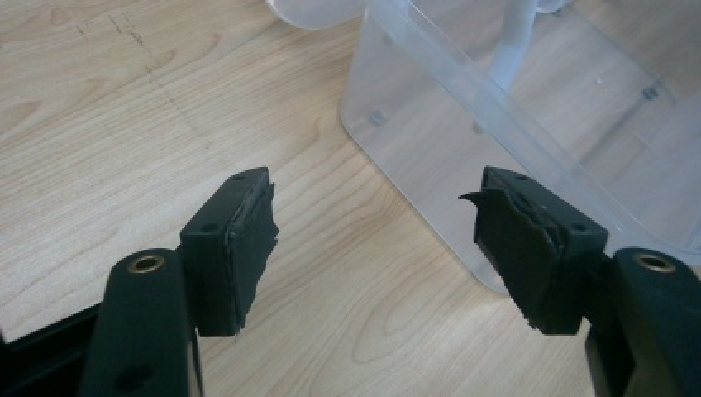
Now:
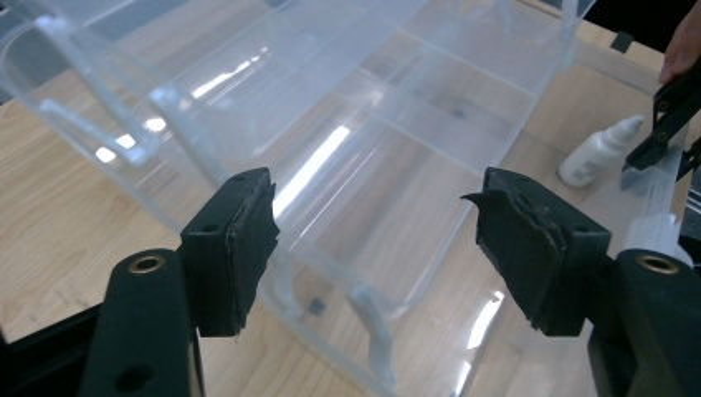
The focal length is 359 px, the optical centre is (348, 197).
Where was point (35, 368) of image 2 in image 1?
on the gripper
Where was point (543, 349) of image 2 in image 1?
hidden
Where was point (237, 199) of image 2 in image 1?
on the gripper
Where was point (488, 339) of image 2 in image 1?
hidden
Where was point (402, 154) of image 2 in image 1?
[491, 25]
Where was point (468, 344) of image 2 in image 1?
hidden
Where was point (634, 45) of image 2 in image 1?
out of view
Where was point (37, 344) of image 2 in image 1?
on the gripper
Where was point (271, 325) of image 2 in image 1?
[328, 119]
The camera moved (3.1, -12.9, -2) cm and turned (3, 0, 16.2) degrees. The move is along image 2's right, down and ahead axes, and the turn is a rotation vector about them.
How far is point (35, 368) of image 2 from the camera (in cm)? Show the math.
In image 1: it moves with the camera, so can't triangulate
Depth by eye: about 6.1 cm
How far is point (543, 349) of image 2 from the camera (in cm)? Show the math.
In image 1: hidden, so can't triangulate
Depth by eye: about 27.2 cm
